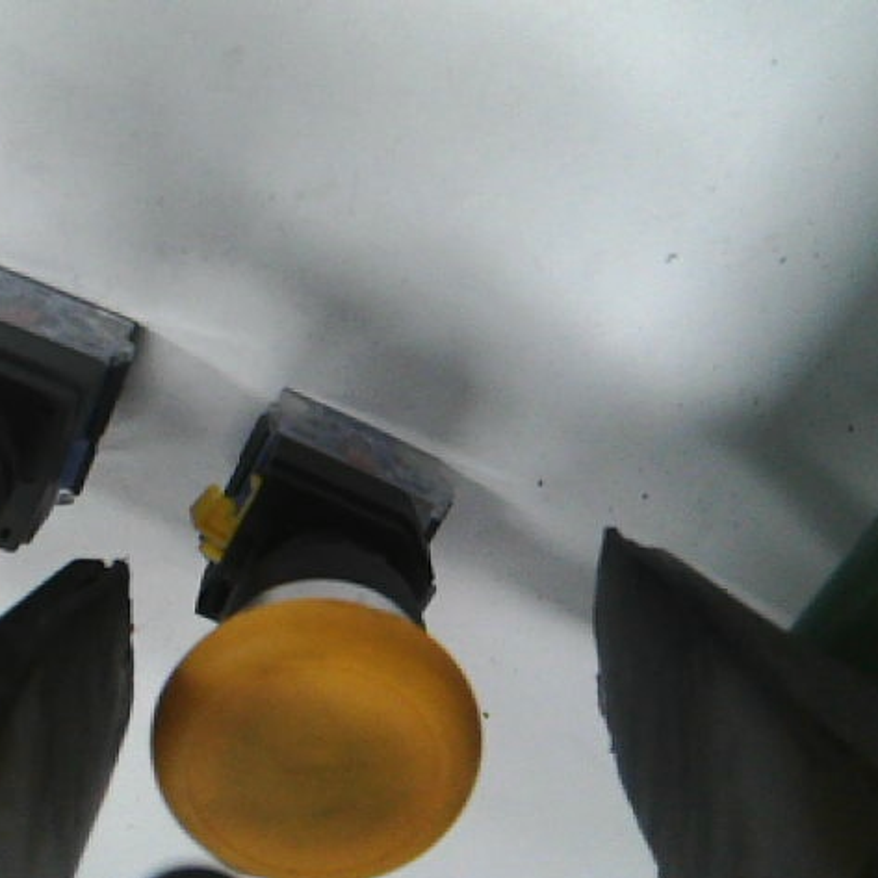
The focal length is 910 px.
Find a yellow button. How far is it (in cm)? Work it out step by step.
Pixel: (316, 724)
Edge pixels: (153, 741), (479, 741)
Apparent size = 479 - 153 = 326 px
Physical size ≈ 3.8 cm
Depth = focal length * physical size / apparent size = 910 * 3.8 / 326 = 10.6 cm
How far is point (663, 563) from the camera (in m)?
0.112
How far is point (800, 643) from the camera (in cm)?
9.0
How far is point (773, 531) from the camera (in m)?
0.182
